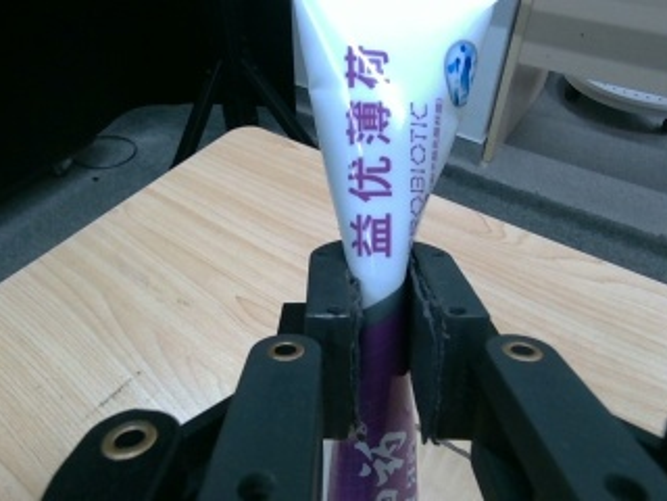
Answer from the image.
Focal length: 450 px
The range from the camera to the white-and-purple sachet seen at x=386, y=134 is 0.08 m.
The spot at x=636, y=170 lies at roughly 1.38 m from the camera.
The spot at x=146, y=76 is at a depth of 1.49 m.
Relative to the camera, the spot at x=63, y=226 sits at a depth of 1.30 m.
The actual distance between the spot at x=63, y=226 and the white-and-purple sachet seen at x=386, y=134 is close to 1.45 m.
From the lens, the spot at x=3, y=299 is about 0.33 m away.
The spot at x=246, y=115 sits 1.43 m from the camera.
